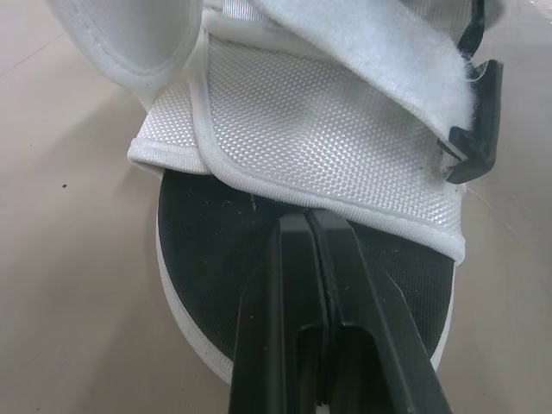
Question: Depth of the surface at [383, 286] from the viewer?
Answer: 0.061 m

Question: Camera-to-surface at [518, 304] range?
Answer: 0.100 m

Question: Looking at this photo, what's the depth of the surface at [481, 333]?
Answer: 0.095 m

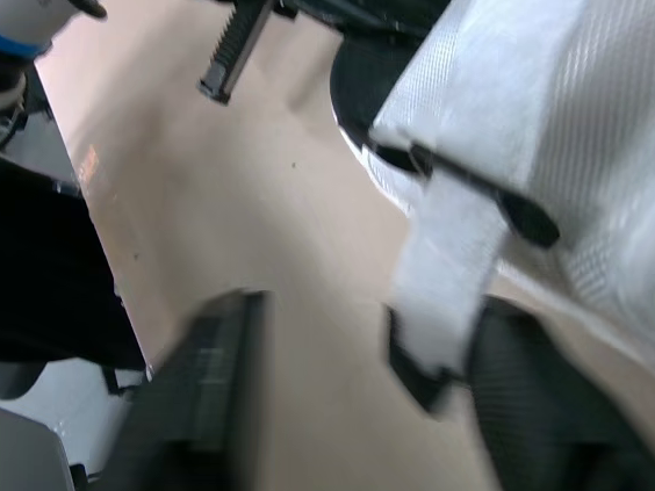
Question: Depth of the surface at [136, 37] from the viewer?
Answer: 0.318 m

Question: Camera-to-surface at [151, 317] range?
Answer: 0.226 m

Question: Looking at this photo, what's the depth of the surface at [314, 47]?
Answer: 0.218 m

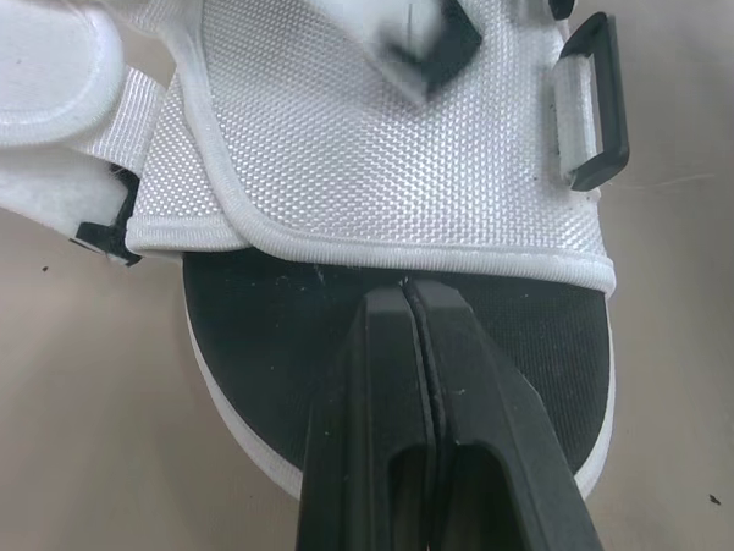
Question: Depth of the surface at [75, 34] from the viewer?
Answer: 0.105 m

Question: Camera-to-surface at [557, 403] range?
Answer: 0.097 m

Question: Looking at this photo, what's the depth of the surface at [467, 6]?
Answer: 0.106 m

